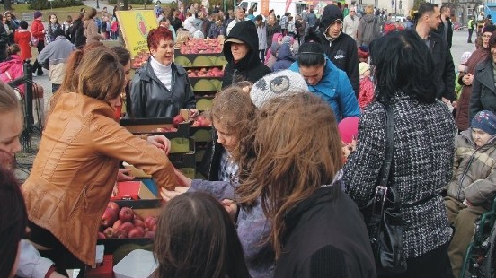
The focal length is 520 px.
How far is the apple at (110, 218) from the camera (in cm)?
311.1
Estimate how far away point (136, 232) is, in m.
2.941
